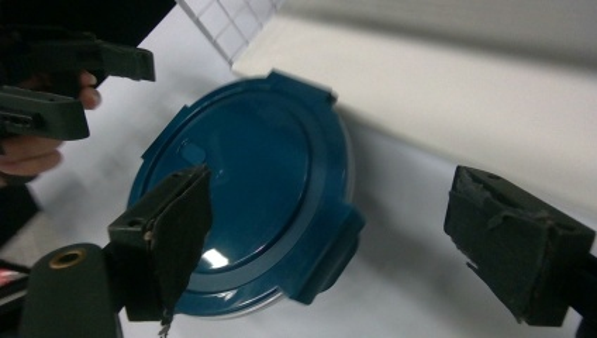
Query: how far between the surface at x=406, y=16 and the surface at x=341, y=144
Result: 6.5in.
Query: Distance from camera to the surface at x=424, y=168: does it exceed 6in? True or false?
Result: True.
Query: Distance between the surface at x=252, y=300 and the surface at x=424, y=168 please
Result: 5.4in.
